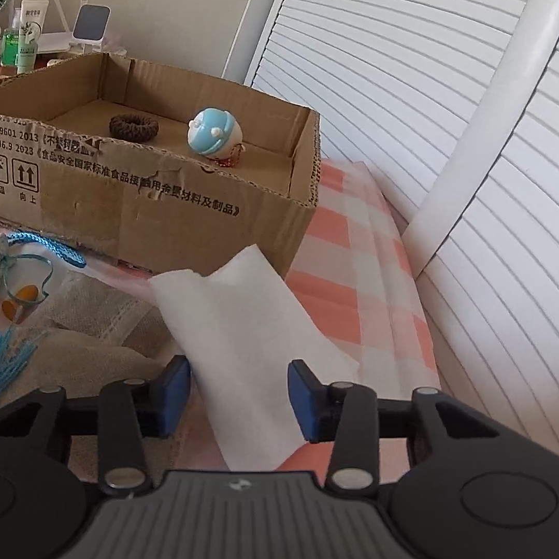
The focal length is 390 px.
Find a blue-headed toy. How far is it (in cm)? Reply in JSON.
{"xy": [214, 135], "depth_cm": 31.9}
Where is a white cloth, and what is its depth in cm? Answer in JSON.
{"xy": [237, 323], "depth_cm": 15.3}
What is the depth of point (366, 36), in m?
0.514
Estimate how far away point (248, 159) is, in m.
0.377
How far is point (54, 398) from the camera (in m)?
0.086
